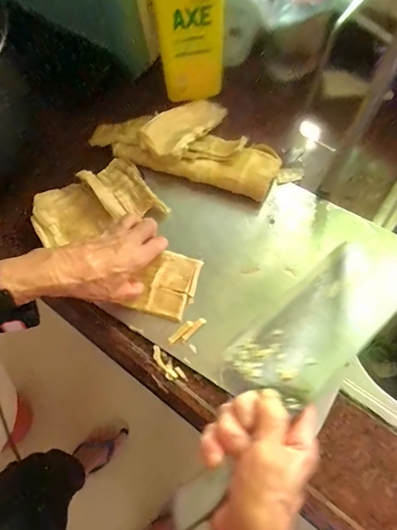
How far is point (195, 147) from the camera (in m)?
0.493
